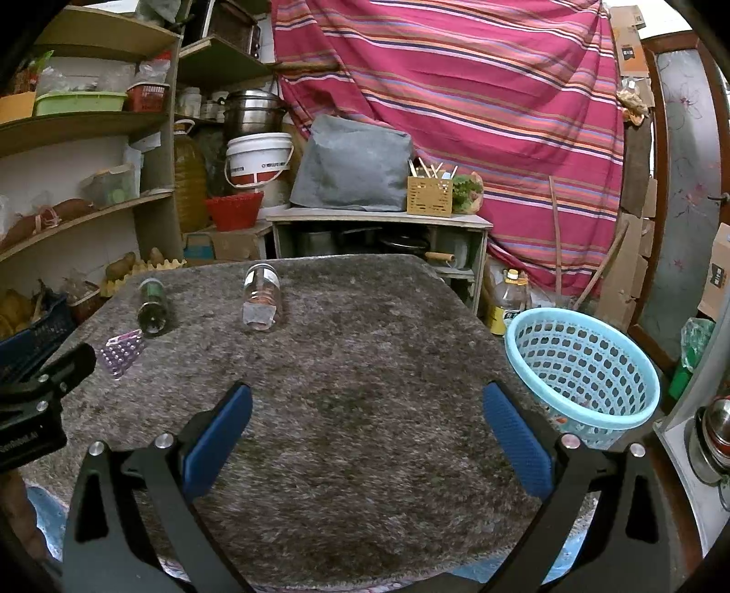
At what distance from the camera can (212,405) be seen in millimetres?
228

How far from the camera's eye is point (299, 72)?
1.00 meters

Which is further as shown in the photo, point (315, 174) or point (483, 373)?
point (315, 174)

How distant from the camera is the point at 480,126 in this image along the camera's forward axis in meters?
1.01

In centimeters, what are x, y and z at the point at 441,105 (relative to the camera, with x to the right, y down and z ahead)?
(33.4, -85.6, 99.1)

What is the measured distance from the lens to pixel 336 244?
1072mm

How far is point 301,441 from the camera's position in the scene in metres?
0.20

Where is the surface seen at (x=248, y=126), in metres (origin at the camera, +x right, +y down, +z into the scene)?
(-0.484, -0.715, 0.926)

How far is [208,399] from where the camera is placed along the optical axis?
23.3 centimetres

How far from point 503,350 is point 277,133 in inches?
44.12

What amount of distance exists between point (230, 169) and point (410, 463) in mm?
1250

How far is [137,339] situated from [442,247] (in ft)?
3.15

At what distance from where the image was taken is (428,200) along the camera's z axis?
86.5 cm

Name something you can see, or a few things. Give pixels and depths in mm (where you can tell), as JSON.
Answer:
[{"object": "brown jar", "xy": [260, 297], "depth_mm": 342}, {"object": "green jar", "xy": [153, 306], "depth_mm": 321}, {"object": "light blue basket", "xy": [581, 376], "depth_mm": 364}, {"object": "metal pot", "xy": [717, 434]}, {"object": "bead packet", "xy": [122, 352]}]

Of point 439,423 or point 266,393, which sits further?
point 266,393

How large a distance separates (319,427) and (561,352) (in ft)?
1.34

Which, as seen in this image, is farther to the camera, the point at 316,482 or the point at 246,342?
the point at 246,342

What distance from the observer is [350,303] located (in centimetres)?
41.8
